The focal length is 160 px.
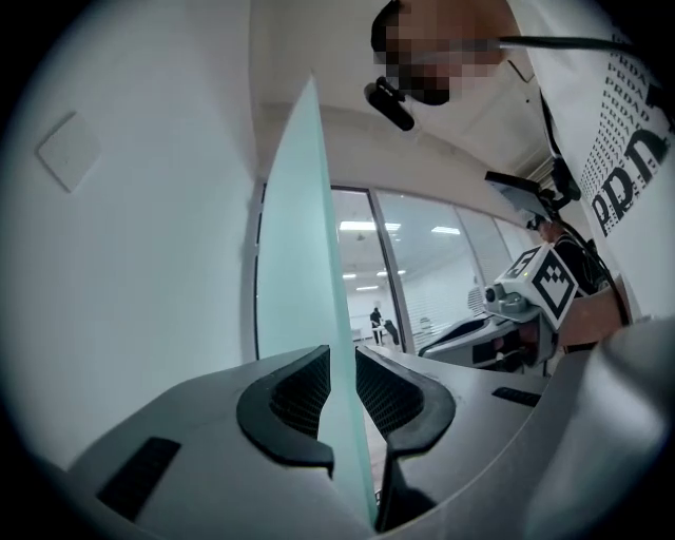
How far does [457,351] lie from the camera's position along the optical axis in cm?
11.9

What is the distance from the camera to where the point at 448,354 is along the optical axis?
0.407 ft

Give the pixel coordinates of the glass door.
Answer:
(302, 231)

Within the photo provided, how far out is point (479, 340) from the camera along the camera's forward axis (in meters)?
0.109

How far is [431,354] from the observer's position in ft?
0.440

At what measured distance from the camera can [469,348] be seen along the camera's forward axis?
113mm
